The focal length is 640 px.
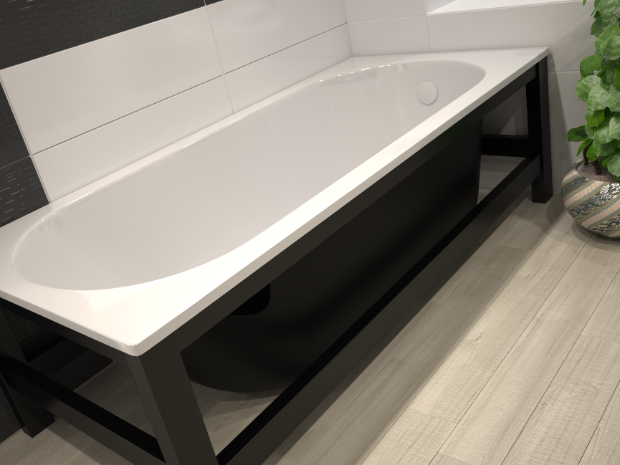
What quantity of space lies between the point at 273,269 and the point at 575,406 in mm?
935

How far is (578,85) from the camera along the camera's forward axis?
7.66ft

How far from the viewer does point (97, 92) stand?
2181mm

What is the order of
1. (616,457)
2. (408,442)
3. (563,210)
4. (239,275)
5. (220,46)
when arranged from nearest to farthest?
(239,275) → (616,457) → (408,442) → (220,46) → (563,210)

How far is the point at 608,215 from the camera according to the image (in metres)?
2.34

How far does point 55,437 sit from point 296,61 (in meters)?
1.88

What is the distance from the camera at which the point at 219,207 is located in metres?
2.54

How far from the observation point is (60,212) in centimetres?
204

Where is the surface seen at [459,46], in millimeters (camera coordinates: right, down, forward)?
(679, -842, 2886)

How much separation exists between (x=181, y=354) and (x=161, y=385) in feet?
1.39

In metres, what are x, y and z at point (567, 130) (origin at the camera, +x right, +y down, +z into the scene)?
(1.11, -0.44, 2.76)

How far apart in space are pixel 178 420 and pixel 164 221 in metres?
1.12

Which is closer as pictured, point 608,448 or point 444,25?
point 608,448

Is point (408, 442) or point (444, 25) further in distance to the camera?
point (444, 25)

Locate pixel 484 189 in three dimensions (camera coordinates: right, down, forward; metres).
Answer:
(0.85, -0.21, 3.12)

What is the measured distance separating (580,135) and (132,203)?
68.8 inches

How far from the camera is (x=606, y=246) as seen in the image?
246 cm

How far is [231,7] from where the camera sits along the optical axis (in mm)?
2599

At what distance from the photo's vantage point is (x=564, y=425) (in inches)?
67.7

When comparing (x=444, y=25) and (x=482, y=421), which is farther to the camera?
(x=444, y=25)

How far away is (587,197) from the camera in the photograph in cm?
237

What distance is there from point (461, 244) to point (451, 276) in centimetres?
23

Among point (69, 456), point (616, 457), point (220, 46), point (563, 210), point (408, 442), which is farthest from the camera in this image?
point (563, 210)
